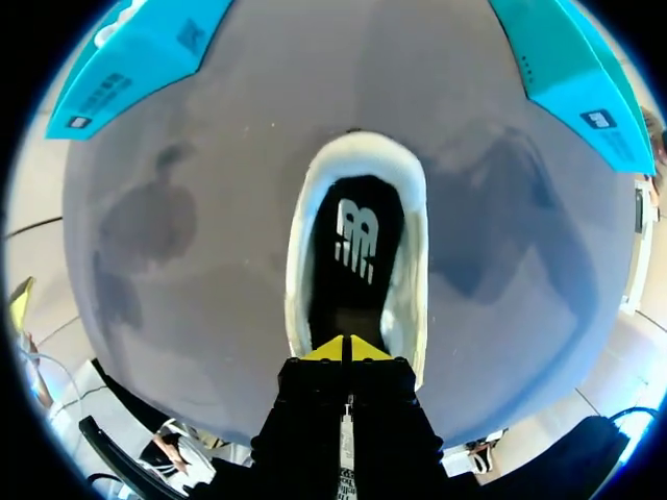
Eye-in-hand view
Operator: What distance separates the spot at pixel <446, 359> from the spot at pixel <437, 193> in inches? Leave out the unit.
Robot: 7.7
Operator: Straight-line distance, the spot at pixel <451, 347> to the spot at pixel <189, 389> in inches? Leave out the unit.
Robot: 16.2
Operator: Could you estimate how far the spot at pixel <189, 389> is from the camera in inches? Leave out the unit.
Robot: 9.8
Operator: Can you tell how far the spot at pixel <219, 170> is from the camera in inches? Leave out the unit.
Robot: 6.9
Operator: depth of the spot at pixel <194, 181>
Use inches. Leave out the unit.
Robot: 6.9
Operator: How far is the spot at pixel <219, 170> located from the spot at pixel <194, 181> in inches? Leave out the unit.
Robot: 1.3
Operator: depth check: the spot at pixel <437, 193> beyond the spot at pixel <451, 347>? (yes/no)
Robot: no
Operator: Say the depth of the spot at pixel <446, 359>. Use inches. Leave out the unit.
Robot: 9.0
